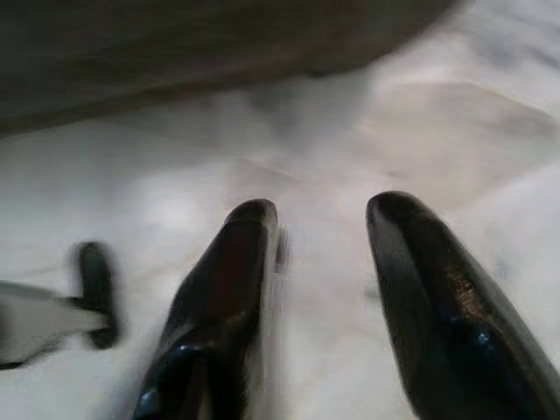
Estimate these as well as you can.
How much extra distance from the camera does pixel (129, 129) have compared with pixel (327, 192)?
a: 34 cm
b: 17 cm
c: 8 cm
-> b
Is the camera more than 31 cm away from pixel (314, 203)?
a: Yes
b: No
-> a
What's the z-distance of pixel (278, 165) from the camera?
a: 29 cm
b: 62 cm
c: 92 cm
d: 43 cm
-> b
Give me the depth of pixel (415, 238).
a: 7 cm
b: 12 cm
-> a
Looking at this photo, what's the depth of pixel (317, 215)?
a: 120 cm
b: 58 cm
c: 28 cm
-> b
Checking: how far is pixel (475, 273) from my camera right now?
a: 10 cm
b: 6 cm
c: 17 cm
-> b
